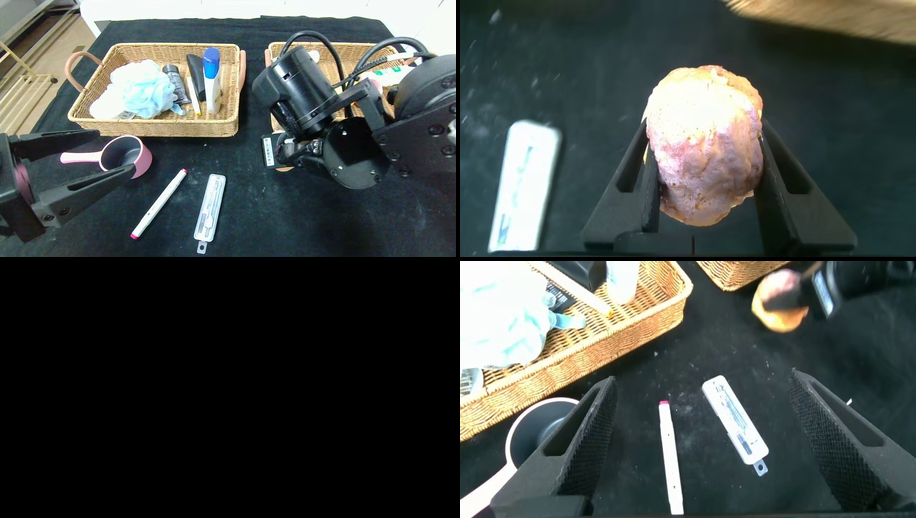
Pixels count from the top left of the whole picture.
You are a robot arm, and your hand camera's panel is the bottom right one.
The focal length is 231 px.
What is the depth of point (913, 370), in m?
0.421
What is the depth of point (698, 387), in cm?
33.6
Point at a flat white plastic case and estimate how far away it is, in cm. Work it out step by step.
Location: (735, 425)
Opposite edges: (710, 380), (766, 471)
Apparent size = sqrt((766 - 710)^2 + (471 - 380)^2) = 107 px
Actual size ≈ 14.5 cm
Distance = focal length * actual size / apparent size = 231 * 14.5 / 107 = 31.3 cm
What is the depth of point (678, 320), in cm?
36.1
